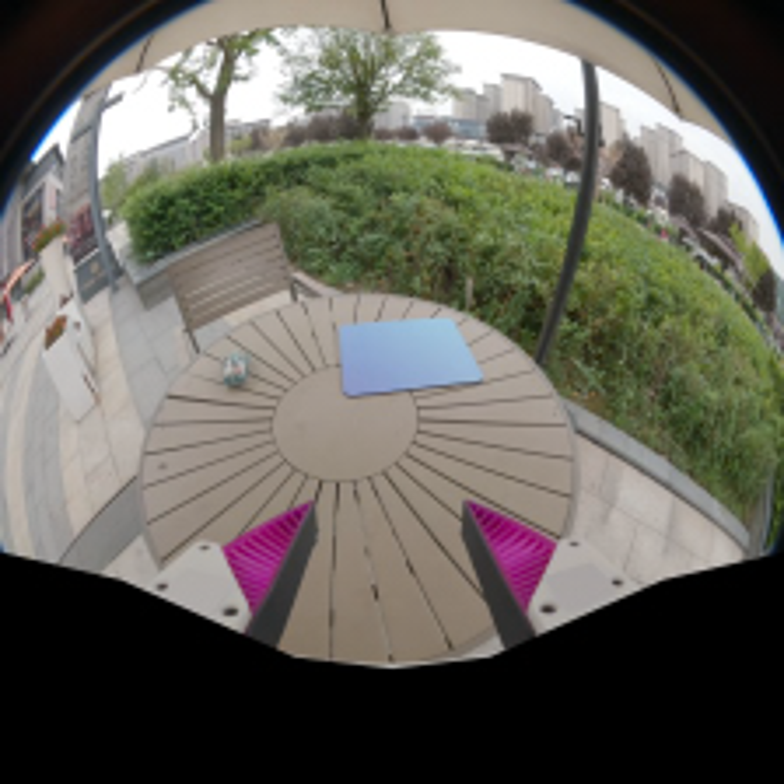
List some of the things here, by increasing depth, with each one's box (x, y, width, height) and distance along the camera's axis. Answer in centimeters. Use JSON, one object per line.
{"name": "black metal pole", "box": [536, 60, 62, 308], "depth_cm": 59.8}
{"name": "blue rectangular mat", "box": [340, 318, 143, 78], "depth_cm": 61.8}
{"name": "brown slatted chair", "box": [168, 224, 161, 130], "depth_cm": 102.2}

